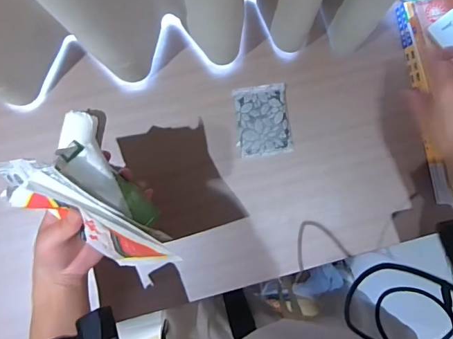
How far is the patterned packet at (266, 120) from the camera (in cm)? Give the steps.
Edges: (257, 86), (266, 156)
True size ≈ 10.2 cm
Size in pixels = √((266 - 257)² + (156 - 86)²) = 71 px
Focal length ≈ 410 px
Depth = focal length × true size / size in pixels = 410 × 10.2 / 71 = 58.9 cm
